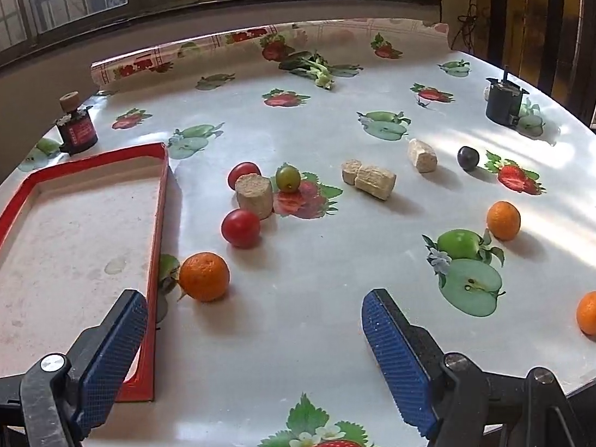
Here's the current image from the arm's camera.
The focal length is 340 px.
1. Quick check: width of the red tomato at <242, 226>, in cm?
Around 3.2 centimetres.
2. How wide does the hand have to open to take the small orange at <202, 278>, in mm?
Around 37 millimetres.
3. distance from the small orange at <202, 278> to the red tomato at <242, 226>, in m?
Around 0.060 metres.
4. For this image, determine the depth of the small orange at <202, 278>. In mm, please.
Around 227 millimetres.
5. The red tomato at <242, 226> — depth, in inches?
Around 10.6 inches.
